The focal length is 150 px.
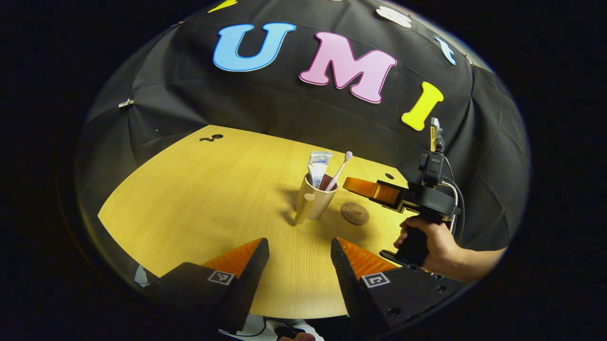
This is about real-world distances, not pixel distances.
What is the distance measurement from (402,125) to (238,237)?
0.801 meters

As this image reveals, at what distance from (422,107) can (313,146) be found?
61.0 cm

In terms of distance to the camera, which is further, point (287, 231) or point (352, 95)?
point (352, 95)

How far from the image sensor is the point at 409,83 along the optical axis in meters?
0.425

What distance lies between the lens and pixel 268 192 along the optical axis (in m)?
0.375

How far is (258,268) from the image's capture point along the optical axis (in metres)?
0.100

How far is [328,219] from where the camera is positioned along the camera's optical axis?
0.350 m

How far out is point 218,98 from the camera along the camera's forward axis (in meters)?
0.534

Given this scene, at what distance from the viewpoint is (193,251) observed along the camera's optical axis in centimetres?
18.5

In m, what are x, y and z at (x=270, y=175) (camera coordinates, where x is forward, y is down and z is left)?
(0.439, 0.004, 0.095)

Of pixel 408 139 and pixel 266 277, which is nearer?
pixel 266 277

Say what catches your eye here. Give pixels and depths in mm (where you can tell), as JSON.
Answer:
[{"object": "wooden table", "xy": [204, 199], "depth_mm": 294}, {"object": "beige cup", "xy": [316, 201]}, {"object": "pink-and-white toothbrush", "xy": [348, 157]}, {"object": "white toothpaste tube", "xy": [319, 166], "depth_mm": 309}, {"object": "round brown coaster", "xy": [354, 213], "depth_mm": 386}]

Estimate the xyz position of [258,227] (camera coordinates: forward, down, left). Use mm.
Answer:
(281, 122, 90)

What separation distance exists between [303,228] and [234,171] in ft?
0.871

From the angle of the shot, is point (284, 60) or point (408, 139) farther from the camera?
point (408, 139)

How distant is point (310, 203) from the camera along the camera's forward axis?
0.273 metres

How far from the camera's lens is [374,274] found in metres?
0.068

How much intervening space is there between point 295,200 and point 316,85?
0.499m
